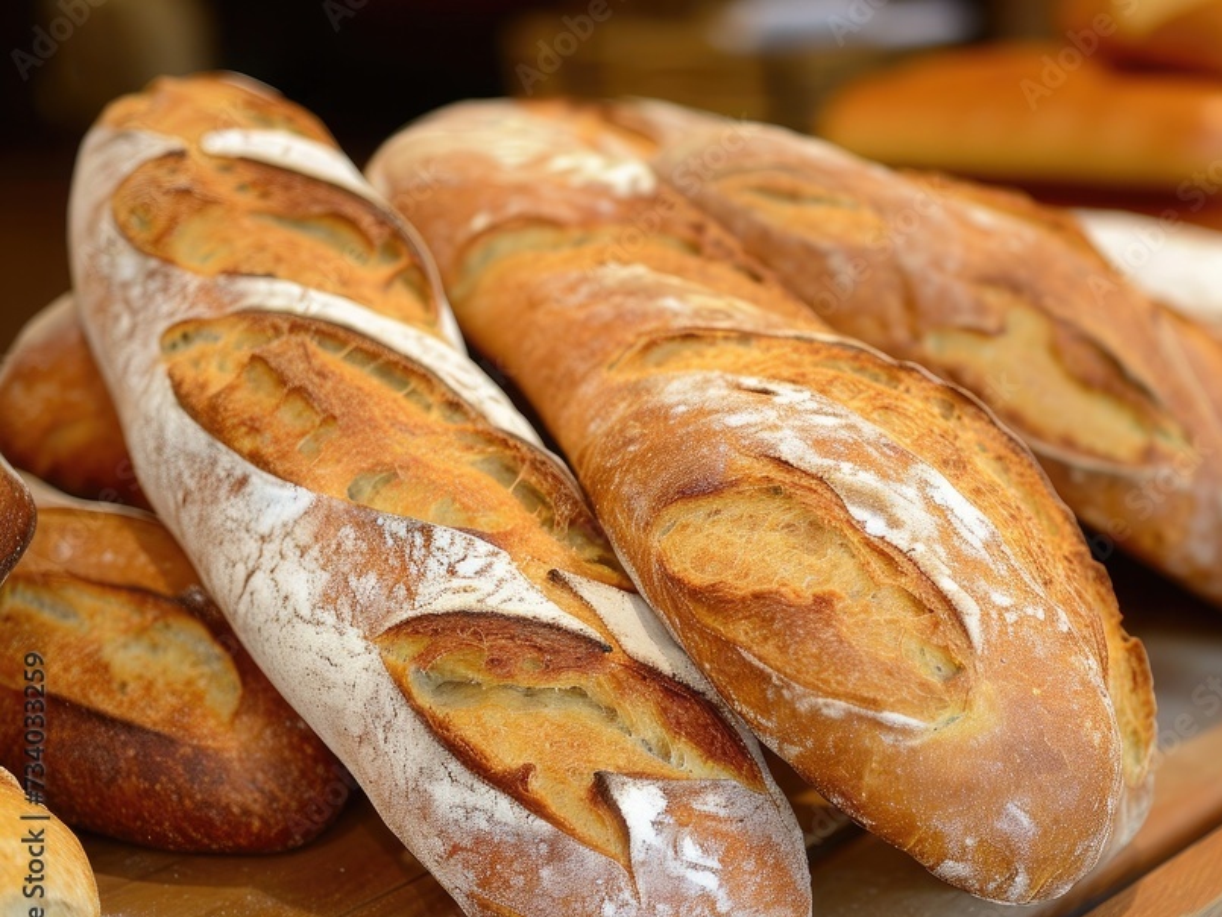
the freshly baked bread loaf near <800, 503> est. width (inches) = 4
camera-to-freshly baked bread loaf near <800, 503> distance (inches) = 24
